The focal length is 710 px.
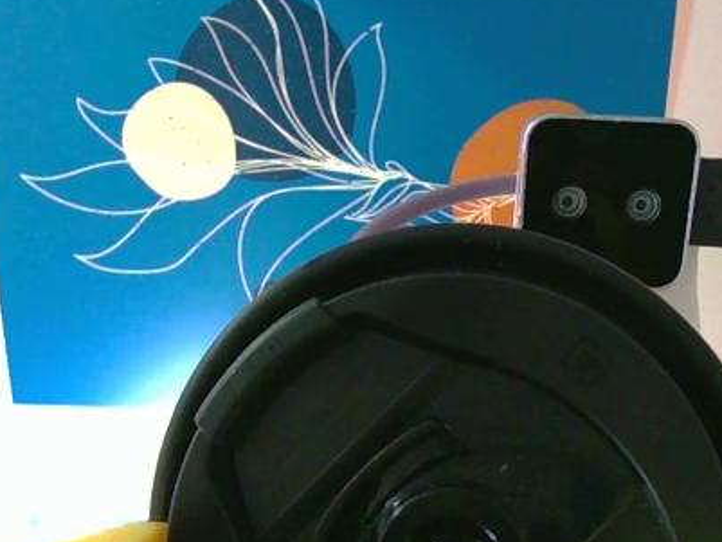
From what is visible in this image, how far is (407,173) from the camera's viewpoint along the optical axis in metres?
0.639

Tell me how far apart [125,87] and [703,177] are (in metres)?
0.578

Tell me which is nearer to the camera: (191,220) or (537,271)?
(537,271)

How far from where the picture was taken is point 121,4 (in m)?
0.636

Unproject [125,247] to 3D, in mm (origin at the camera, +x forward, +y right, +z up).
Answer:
(682, -215, 21)

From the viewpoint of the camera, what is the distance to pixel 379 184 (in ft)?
2.112

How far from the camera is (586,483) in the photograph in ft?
0.275

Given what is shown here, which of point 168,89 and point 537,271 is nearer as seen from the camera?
point 537,271

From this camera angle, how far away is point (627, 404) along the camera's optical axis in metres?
0.083

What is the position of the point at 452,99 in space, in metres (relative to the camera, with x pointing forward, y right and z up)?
(0.622, 0.081, 0.149)

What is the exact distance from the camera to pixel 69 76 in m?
0.654

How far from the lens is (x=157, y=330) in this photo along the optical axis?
0.696m

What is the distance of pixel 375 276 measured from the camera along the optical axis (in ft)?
0.322

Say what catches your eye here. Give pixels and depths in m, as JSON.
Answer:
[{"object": "black lid", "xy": [465, 485], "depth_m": 0.084}]

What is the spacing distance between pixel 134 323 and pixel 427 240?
2.107 ft

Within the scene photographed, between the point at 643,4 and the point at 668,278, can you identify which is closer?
the point at 668,278

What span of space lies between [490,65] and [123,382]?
0.457 meters

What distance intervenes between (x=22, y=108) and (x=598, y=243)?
62.1 centimetres
